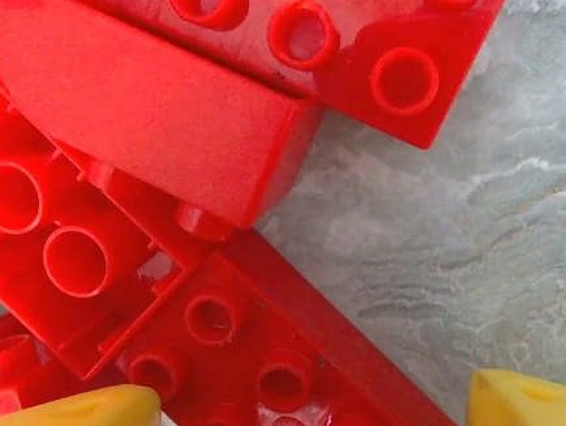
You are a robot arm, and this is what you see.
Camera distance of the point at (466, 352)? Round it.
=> Roughly 10 centimeters from the viewpoint.
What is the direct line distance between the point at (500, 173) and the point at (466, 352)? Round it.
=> approx 4 centimeters
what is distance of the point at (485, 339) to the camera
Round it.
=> That's 10 centimeters.
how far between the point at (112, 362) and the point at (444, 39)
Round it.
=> Around 8 centimeters.
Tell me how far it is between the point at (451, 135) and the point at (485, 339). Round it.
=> About 4 centimeters.
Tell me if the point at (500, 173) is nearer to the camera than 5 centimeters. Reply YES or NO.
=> NO
